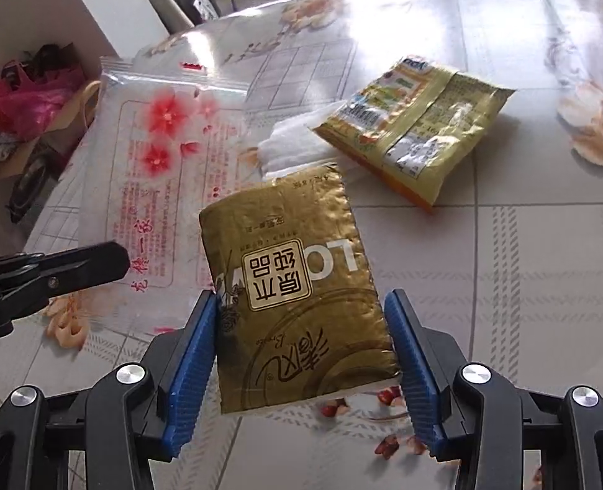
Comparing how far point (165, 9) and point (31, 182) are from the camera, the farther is point (165, 9).
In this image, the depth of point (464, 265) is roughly 0.170 m.
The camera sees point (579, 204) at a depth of 0.160 m.
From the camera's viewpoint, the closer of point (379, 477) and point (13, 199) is point (379, 477).
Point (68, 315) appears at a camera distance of 0.251 m.
